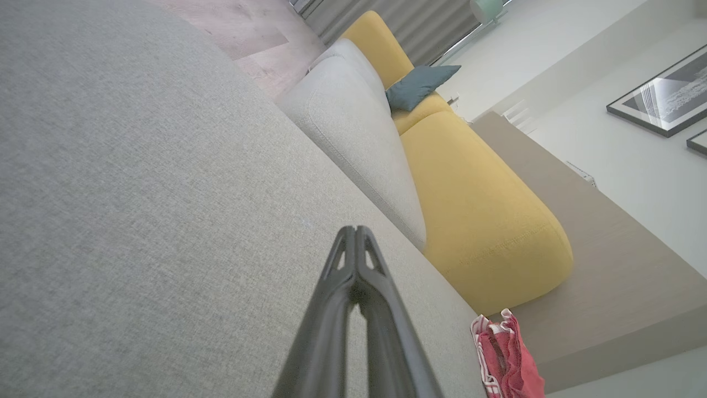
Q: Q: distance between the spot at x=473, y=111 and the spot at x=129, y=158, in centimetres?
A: Roughly 213.8 centimetres
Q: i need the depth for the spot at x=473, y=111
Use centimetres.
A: Roughly 193.0 centimetres
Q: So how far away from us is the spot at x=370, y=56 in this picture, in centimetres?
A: Roughly 258.3 centimetres
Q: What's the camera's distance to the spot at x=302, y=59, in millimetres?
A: Roughly 2121 millimetres
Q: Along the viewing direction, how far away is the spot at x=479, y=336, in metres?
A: Roughly 0.508 metres
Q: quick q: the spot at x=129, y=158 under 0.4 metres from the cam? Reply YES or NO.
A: YES
